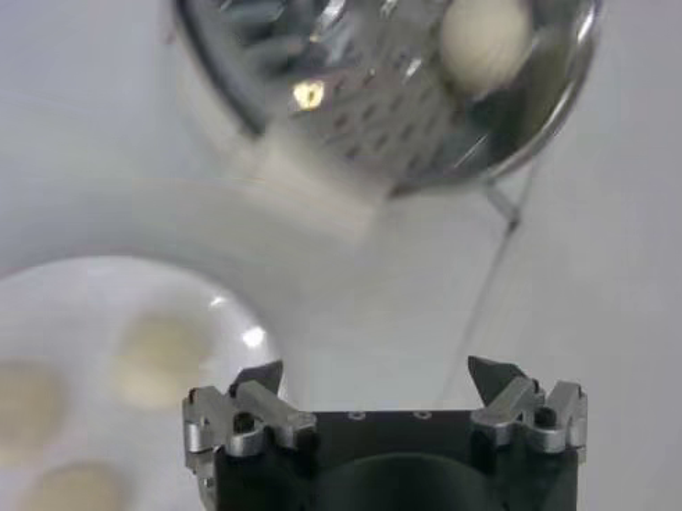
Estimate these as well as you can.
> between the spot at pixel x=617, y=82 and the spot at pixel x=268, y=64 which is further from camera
The spot at pixel x=617, y=82.
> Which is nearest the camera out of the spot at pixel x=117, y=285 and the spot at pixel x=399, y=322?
The spot at pixel x=117, y=285.
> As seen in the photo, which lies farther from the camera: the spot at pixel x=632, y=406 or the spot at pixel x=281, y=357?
The spot at pixel x=632, y=406.
